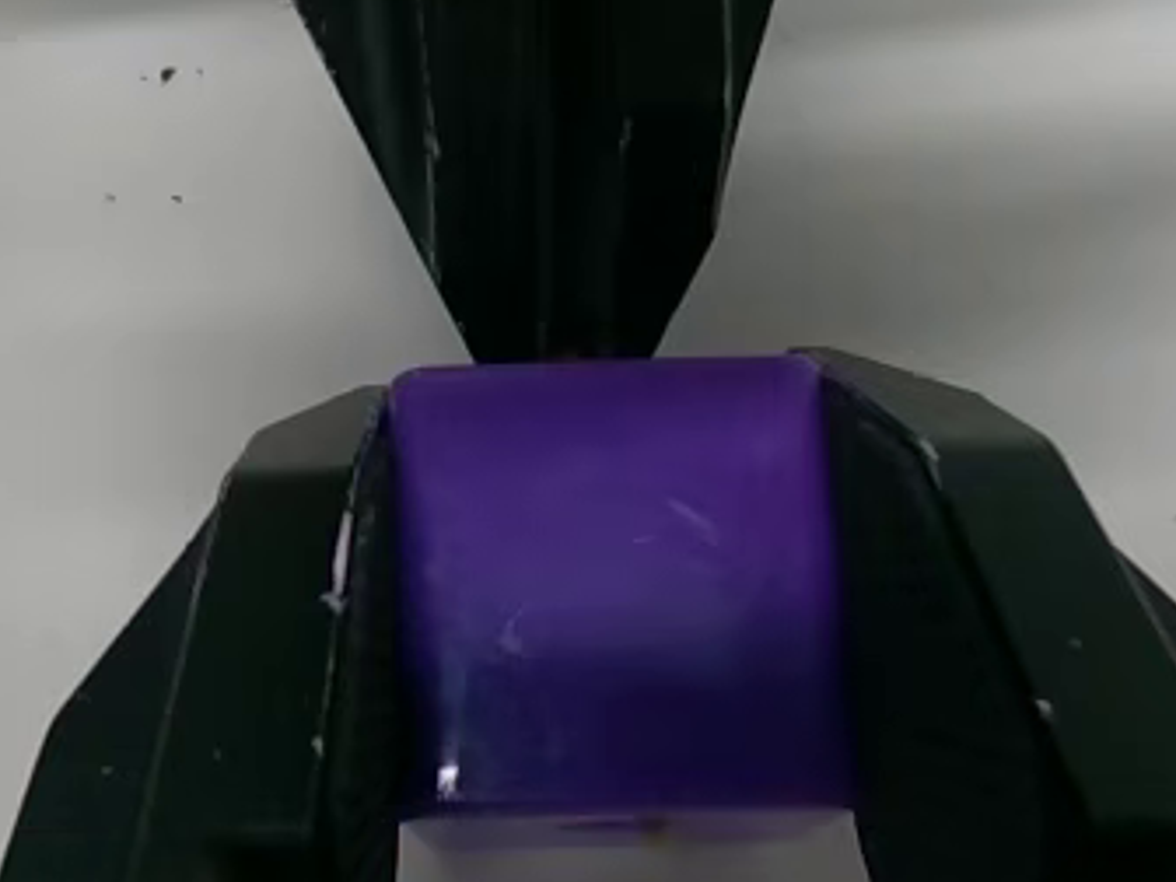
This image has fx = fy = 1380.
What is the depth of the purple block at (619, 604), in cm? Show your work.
True span ≈ 2.8 cm
Opposite edges: (606, 365), (632, 820)
Span in the image = √((632 − 606)² + (820 − 365)²) = 456 px
Depth = focal length × true span ÷ span in the image = 1380 × 2.8 ÷ 456 = 8.5 cm
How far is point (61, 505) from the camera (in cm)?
11.8
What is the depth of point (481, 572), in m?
0.081
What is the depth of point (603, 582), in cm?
8.1
